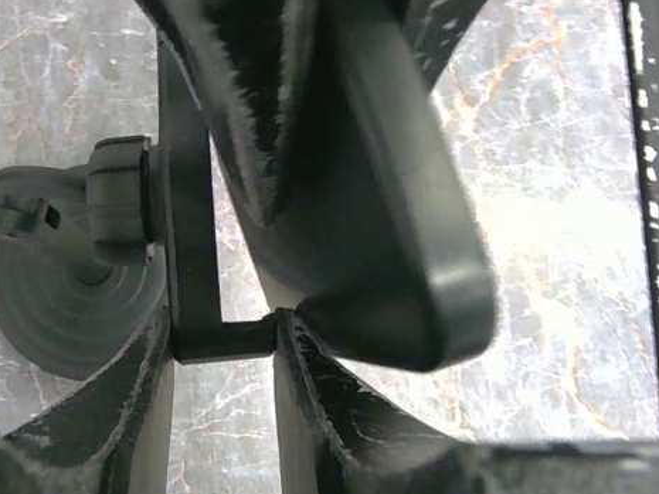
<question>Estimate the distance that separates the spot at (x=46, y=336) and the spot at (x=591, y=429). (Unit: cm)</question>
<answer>28.7 centimetres</answer>
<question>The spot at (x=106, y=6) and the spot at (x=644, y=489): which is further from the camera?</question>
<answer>The spot at (x=106, y=6)</answer>
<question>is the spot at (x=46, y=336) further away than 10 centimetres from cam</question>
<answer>Yes</answer>
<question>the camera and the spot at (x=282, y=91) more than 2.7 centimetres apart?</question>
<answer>Yes</answer>
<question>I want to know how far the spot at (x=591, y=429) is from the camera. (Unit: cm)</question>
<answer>34.3 centimetres</answer>
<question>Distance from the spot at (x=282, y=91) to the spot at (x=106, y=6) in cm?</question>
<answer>32.1 centimetres</answer>
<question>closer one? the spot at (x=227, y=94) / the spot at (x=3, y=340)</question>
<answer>The spot at (x=227, y=94)</answer>
